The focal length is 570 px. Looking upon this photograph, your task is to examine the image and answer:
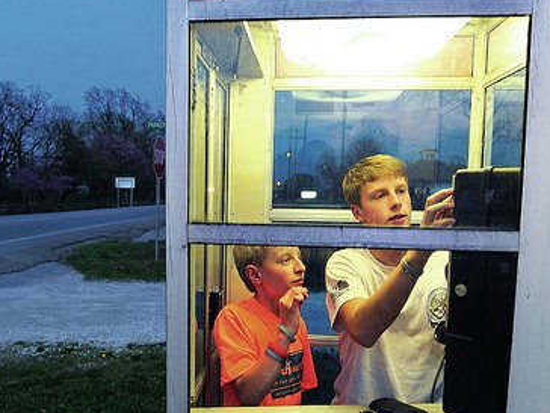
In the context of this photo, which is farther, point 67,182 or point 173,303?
point 67,182

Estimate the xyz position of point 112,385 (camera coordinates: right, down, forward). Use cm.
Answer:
(-161, 176, 545)

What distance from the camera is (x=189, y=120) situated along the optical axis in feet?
5.97

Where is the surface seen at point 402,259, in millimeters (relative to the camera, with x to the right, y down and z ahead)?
(502, 216, 2329)

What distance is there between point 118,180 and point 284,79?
25250mm

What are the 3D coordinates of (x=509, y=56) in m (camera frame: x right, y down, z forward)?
(0.99, -0.63, 2.60)

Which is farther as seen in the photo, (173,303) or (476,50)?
(476,50)

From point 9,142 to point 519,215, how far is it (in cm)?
6647

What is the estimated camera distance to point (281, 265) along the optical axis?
2.64 metres

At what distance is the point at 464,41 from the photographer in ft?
9.51

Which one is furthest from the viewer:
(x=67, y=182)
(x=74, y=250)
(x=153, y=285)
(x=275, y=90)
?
(x=67, y=182)

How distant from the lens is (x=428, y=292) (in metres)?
2.69

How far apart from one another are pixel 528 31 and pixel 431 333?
4.62 ft

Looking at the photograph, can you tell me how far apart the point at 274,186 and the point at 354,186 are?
55 cm

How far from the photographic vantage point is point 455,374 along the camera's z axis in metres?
2.01

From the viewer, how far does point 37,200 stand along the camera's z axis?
56.1 metres

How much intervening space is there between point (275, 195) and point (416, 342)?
1.07 metres

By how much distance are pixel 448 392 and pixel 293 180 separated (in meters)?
1.39

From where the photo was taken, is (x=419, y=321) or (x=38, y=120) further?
(x=38, y=120)

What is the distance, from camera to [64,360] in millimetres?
6219

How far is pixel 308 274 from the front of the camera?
2927mm

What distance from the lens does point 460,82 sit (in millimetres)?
2944

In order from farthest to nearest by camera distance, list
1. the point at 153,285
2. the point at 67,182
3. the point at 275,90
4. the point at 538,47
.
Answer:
1. the point at 67,182
2. the point at 153,285
3. the point at 275,90
4. the point at 538,47
